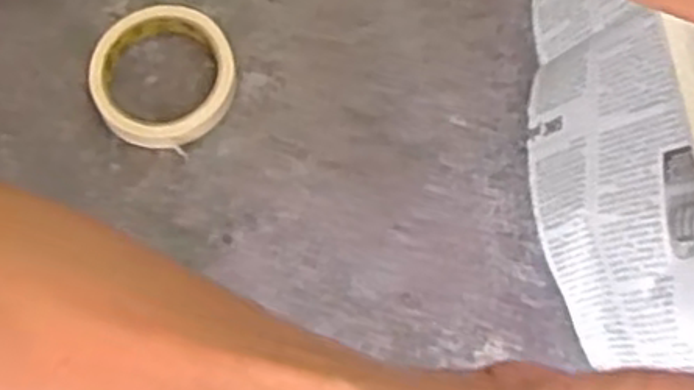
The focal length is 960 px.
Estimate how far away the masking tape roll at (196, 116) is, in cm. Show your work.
Edges: (86, 77), (237, 77)
Real span ≈ 9.9 cm
Span in the image = 237 − 86 = 151 px
Depth = focal length × real span / span in the image = 960 × 9.9 / 151 = 62.9 cm
